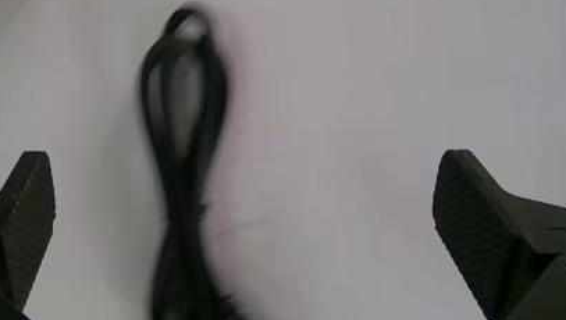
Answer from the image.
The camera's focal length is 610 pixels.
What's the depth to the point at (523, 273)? 12.3 centimeters
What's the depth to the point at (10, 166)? 32.6 centimeters
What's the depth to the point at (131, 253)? 31.6 centimeters
